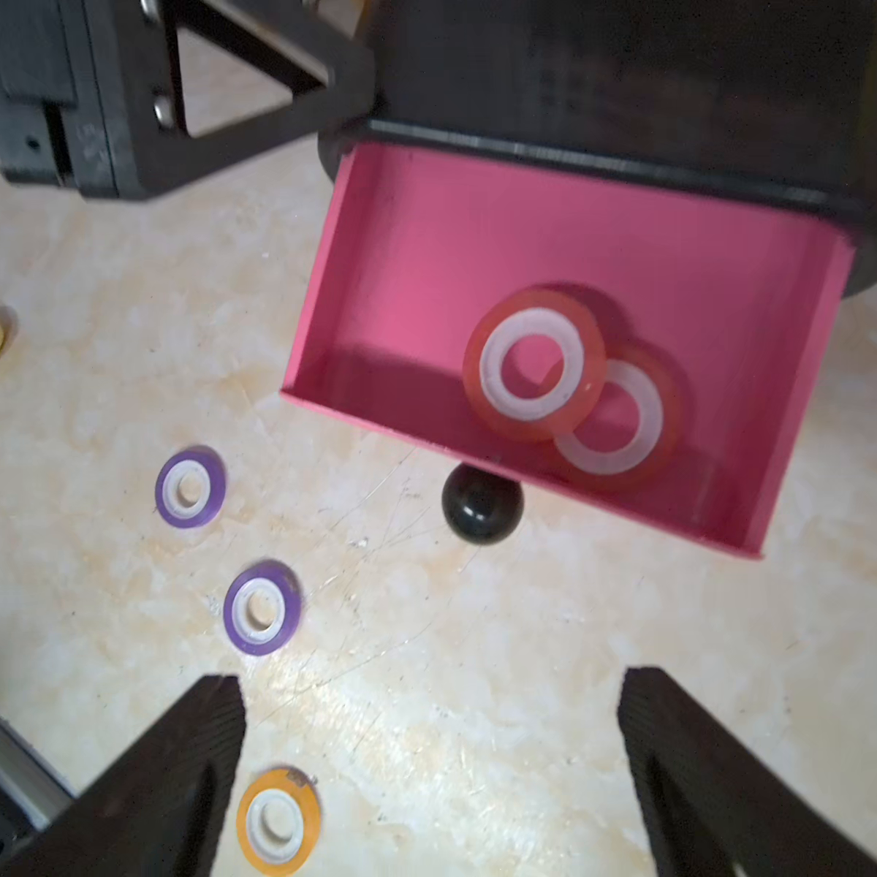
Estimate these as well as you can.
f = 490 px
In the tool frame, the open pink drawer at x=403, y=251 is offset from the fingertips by 10 mm left, 58 mm up and 159 mm forward.
